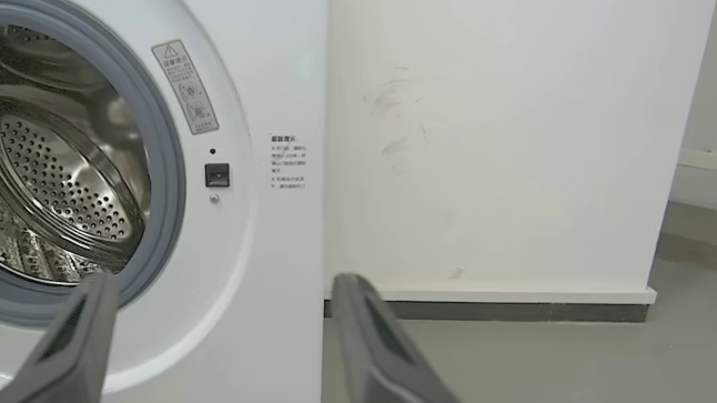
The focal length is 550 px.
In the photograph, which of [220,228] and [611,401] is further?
[611,401]

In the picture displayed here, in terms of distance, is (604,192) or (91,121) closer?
(91,121)

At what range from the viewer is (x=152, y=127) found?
46.6 centimetres

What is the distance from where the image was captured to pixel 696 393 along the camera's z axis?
40.58 inches

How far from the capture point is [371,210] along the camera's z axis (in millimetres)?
1122

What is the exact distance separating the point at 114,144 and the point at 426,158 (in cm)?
57.2

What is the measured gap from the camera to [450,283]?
1183 millimetres

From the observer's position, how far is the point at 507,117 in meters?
1.09

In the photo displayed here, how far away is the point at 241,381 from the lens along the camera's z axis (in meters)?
0.54

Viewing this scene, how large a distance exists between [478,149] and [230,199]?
0.70 m

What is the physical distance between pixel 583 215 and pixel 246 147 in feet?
2.81

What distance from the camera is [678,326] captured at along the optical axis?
124.4 cm

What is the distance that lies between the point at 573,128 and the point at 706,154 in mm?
756

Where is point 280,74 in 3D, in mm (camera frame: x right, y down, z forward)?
(-63, -101, 448)

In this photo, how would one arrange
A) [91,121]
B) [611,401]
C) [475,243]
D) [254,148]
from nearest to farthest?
[254,148] < [91,121] < [611,401] < [475,243]

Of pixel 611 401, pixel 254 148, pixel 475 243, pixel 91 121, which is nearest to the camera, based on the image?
pixel 254 148

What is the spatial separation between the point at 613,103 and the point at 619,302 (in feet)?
1.30

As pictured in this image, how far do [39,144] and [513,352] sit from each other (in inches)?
36.98

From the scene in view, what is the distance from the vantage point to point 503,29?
1.04m

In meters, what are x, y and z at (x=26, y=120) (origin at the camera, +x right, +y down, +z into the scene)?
(-0.524, -0.137, 0.795)

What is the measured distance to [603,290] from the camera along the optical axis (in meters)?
1.21

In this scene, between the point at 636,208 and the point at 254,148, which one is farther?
the point at 636,208

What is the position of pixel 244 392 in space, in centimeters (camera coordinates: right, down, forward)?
(-11.4, 19.6, 54.1)
